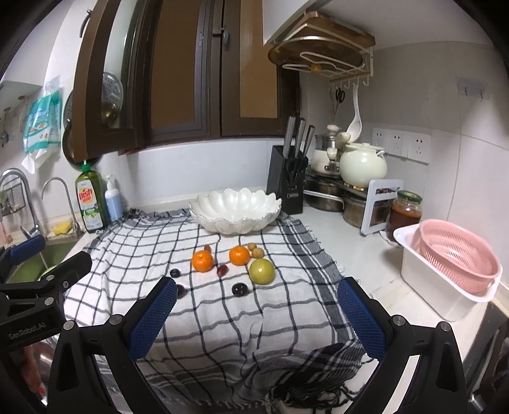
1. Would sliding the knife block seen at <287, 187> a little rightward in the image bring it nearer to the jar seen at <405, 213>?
yes
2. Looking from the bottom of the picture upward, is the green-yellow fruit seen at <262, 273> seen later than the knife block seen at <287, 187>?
no
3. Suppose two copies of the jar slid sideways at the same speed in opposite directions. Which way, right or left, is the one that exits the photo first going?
right
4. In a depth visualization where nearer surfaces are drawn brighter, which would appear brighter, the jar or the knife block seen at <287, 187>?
the jar
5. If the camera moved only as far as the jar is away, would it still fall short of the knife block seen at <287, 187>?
yes
